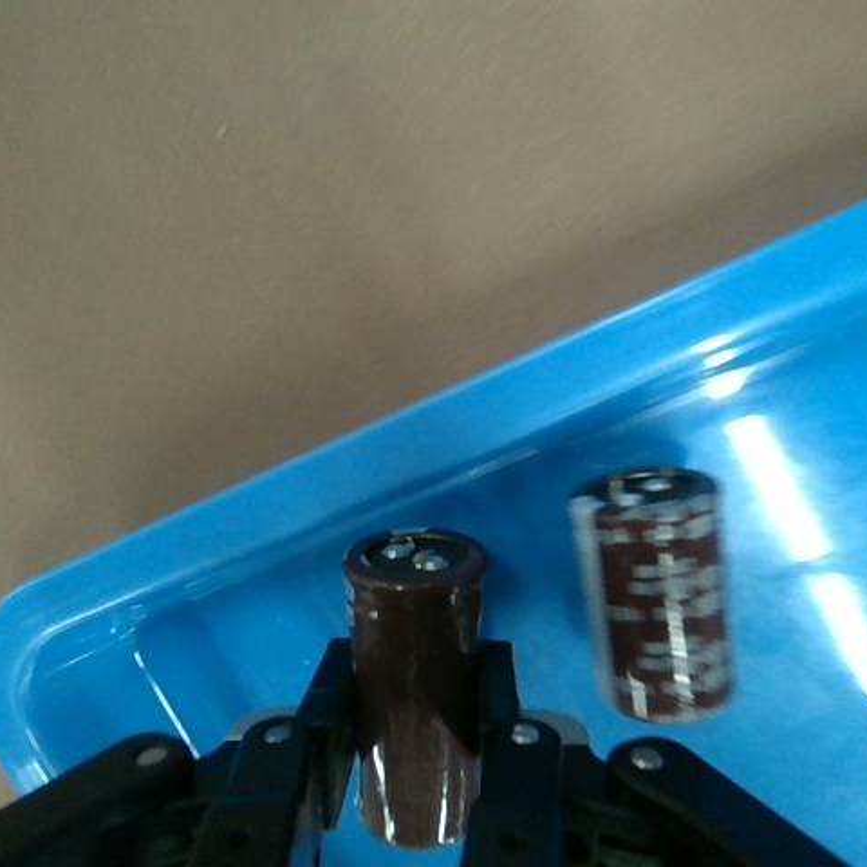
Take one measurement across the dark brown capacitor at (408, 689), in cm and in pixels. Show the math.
True size ≈ 2.4 cm
Opposite edges: (356, 689), (475, 689)
Size in pixels = 475 - 356 = 119 px
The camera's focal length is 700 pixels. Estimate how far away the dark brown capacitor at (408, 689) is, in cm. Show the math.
Depth = focal length * true size / size in pixels = 700 * 2.4 / 119 = 14.1 cm
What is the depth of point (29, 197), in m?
0.164
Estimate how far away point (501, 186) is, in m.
0.150
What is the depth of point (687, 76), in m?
0.140
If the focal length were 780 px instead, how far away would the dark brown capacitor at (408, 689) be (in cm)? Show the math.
Depth = focal length * true size / size in pixels = 780 * 2.4 / 119 = 15.7 cm
